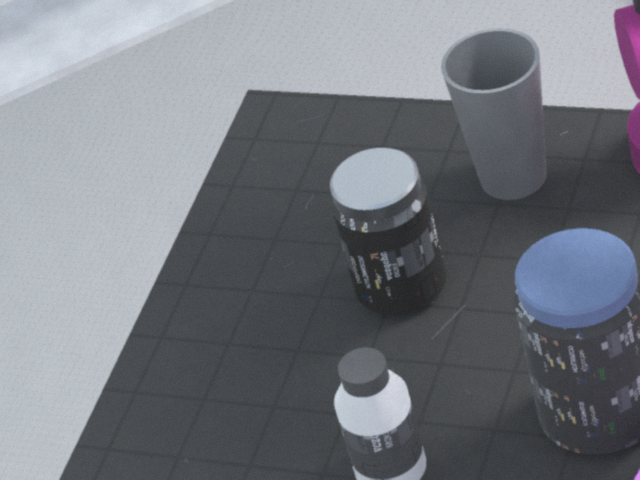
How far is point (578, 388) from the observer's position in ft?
4.636

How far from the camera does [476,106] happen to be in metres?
1.577

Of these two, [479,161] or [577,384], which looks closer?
[577,384]

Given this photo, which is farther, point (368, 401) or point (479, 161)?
point (479, 161)

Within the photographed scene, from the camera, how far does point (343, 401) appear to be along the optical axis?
4.705ft

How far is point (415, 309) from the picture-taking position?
157.7 cm

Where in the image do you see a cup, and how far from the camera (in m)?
[500,108], 1.576 m

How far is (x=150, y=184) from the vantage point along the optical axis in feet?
9.076

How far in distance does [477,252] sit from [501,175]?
0.058 metres

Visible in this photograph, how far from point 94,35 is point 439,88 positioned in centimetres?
48.5

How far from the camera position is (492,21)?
2.854 metres

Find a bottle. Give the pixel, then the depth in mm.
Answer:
(377, 419), 1427 mm

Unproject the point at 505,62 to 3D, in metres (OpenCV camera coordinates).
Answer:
(0.131, -0.125, 1.625)

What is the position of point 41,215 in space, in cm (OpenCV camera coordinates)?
(-33.4, -2.9, 276.7)

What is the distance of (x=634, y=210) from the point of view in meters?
1.612

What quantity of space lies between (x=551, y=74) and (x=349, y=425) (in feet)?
4.543

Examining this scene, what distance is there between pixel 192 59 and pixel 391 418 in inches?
60.87

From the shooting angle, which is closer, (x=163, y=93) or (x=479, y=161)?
(x=479, y=161)

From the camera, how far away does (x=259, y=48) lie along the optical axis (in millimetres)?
2911
